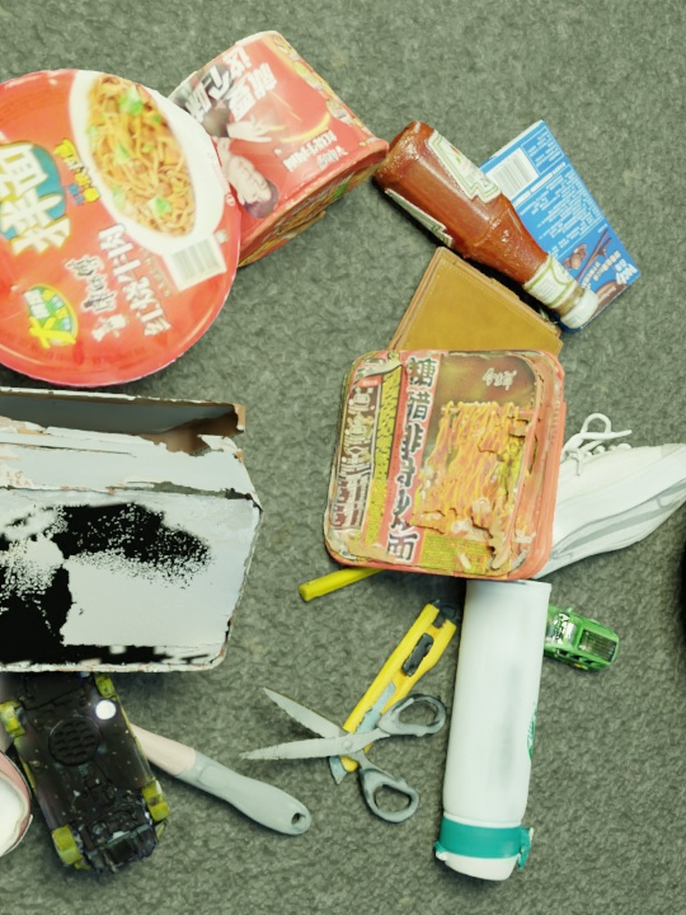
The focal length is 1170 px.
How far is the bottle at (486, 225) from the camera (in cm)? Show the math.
Opposite edges: (390, 145), (593, 317)
True size across the line of sight ~ 21.0 cm
Size in the image = sqrt((593 - 390)**2 + (317 - 145)**2) = 266 px
Distance = focal length * true size / size in the image = 1170 * 21.0 / 266 = 92.4 cm
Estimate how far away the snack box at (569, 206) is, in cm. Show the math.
Opposite edges: (512, 140), (625, 290)
True size across the line of sight ~ 15.7 cm
Size in the image = sqrt((625 - 512)**2 + (290 - 140)**2) = 188 px
Distance = focal length * true size / size in the image = 1170 * 15.7 / 188 = 97.7 cm
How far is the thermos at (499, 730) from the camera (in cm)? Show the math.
Opposite edges: (513, 582), (479, 879)
True size across the line of sight ~ 22.9 cm
Size in the image = sqrt((513 - 479)**2 + (879 - 582)**2) = 299 px
Distance = focal length * true size / size in the image = 1170 * 22.9 / 299 = 89.6 cm
